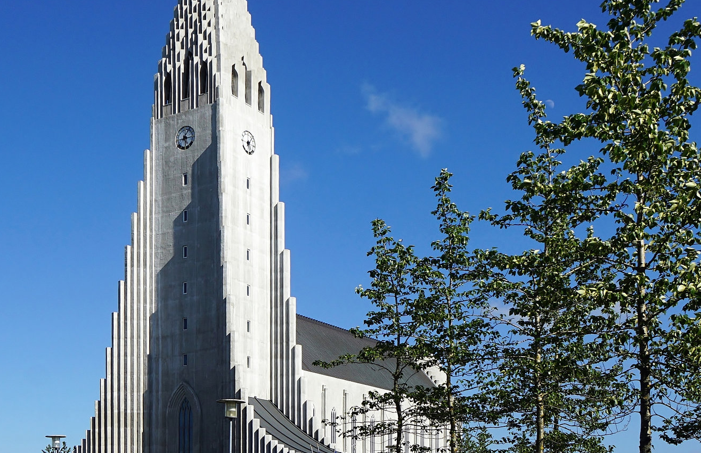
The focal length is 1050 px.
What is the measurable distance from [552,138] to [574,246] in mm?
2392

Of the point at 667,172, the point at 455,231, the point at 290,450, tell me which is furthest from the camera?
the point at 290,450

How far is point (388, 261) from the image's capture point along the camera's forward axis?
124 feet

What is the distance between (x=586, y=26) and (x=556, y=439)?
15146 millimetres

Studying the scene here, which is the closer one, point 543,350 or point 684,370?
point 684,370

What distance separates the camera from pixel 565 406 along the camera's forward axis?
28.5m

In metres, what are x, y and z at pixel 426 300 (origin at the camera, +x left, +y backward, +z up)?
(-2.59, -35.89, -2.52)

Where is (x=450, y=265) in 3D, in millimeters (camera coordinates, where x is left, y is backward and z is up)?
(-3324, -35215, -1314)

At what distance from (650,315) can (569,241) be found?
7.61 ft

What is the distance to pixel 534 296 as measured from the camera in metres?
24.4

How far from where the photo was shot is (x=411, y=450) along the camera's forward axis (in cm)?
3770

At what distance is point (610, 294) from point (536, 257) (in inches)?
157

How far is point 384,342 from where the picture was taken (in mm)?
37509

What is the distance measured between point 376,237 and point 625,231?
19.2 m

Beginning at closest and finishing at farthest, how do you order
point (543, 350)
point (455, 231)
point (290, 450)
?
point (543, 350) → point (455, 231) → point (290, 450)

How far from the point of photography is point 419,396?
36221mm

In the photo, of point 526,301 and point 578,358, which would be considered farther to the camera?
point 526,301

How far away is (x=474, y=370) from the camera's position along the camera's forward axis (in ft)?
106

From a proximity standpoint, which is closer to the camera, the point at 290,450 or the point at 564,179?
the point at 564,179

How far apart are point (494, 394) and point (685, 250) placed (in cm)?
1211

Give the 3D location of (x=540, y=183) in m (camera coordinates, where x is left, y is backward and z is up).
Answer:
(-4.07, -22.71, 0.91)

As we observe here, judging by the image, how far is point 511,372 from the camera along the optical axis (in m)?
25.8

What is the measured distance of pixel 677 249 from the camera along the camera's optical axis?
20.0 meters
